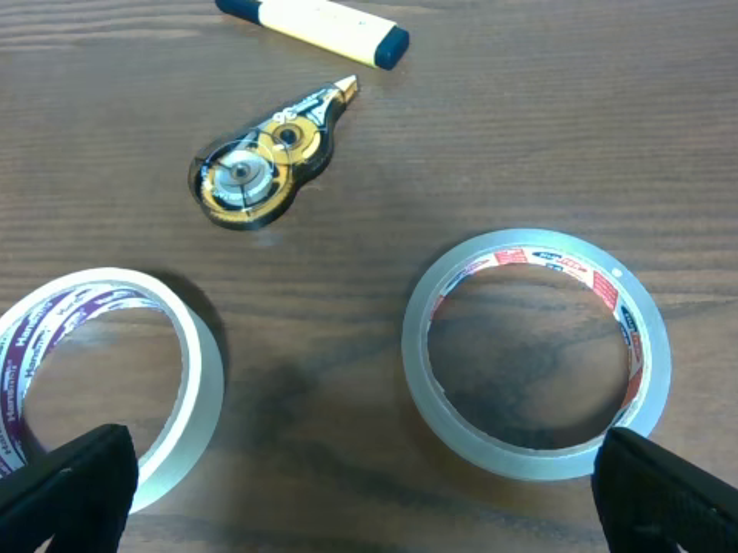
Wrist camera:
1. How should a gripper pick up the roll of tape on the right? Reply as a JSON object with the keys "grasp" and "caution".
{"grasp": "Put one finger inside the hole and the other outside, then pinch the ring's wall", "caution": "Grip gently so the ring is not bent out of shape"}
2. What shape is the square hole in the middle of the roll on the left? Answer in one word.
Round
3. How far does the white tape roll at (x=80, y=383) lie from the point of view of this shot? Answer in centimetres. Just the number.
19.9
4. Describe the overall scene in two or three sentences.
Several stationery-type items lie spread out on a brown wood-grain surface, including two rolls of tape, a small teardrop-shaped dispenser and a pale stick-shaped item with dark ends. Dark gripper fingers reach in from the lower corners of the view.
